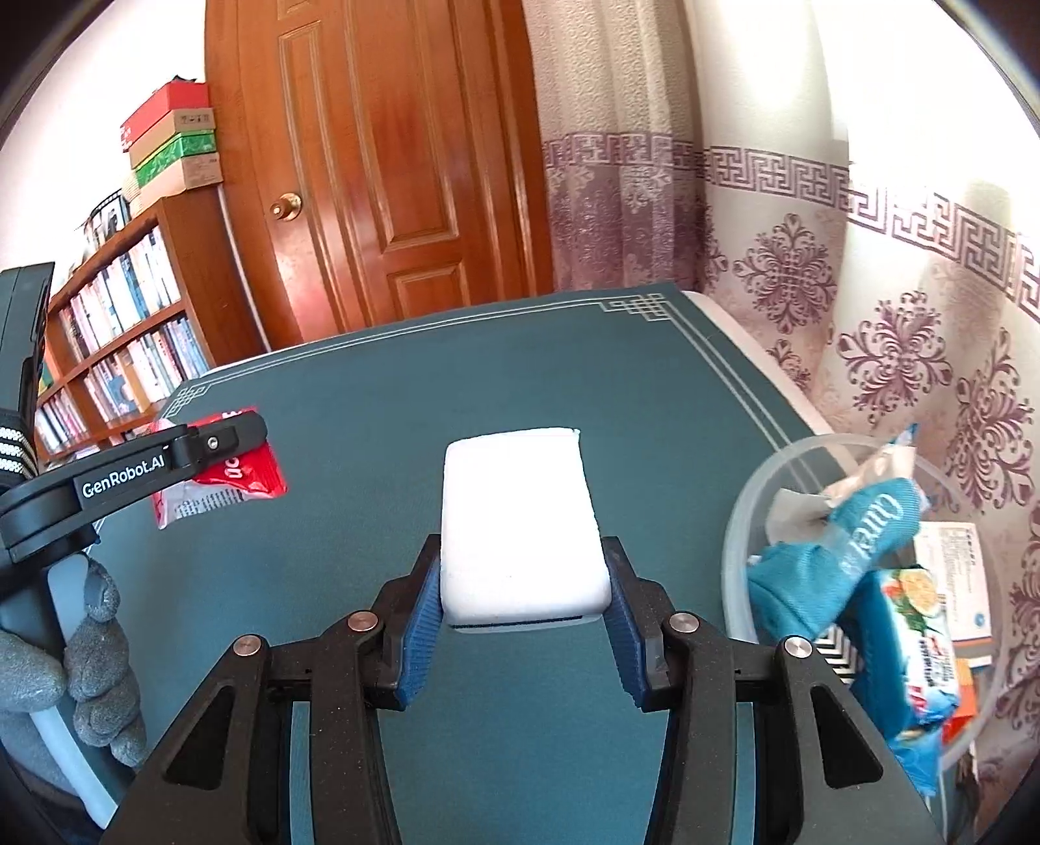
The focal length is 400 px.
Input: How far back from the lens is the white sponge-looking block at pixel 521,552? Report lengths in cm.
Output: 10.5
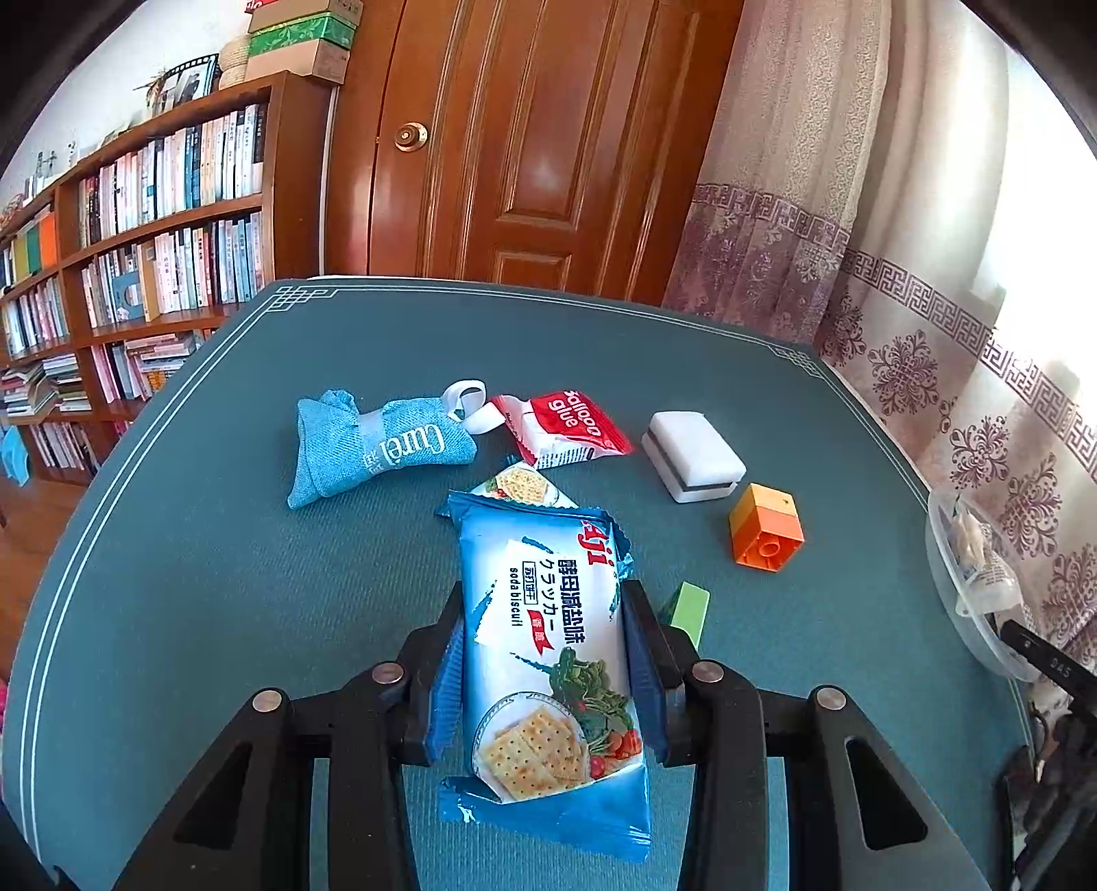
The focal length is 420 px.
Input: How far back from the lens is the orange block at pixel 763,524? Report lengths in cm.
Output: 21.0
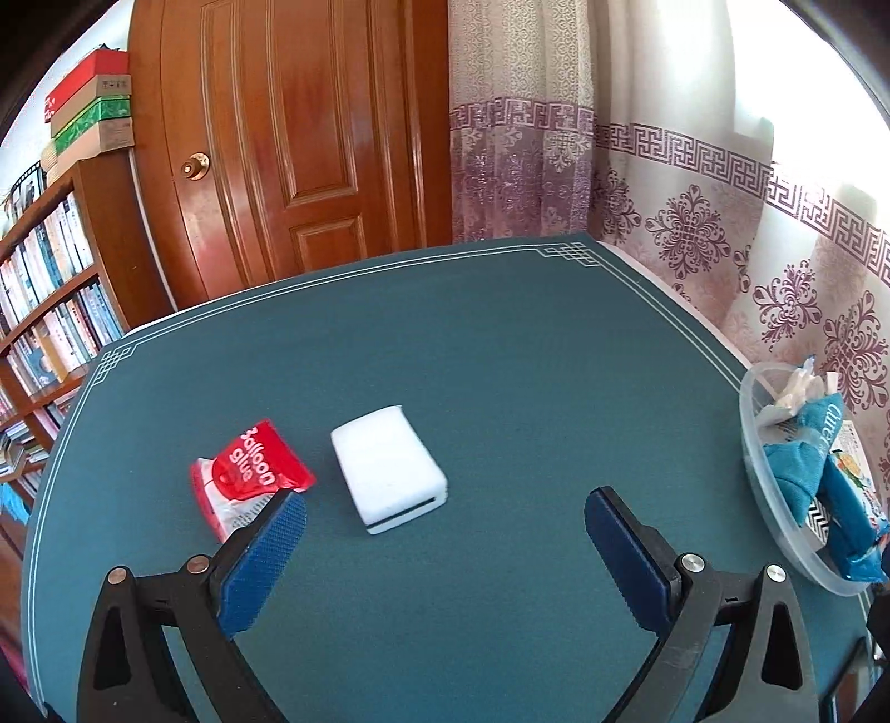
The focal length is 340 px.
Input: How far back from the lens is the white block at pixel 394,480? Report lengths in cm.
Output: 16.3
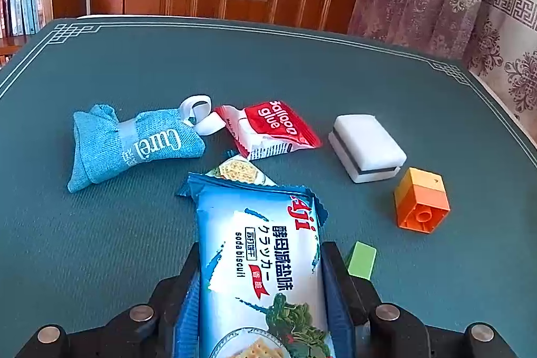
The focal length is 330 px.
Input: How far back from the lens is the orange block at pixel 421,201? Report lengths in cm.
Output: 21.9
